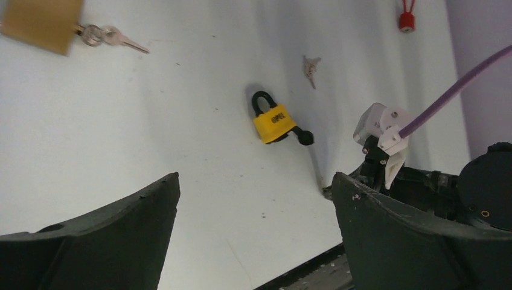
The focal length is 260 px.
(1) Which direction, left or right, would the key seen at x=114, y=38 need to go to end up on the other side of the padlock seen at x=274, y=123 as seen by the camera? Format: JSON
Solution: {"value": "right"}
(2) Mirror the photo across its vertical centre line. From the padlock, which way is the key seen at x=114, y=38 now, right or left? Format: JSON
Solution: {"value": "right"}
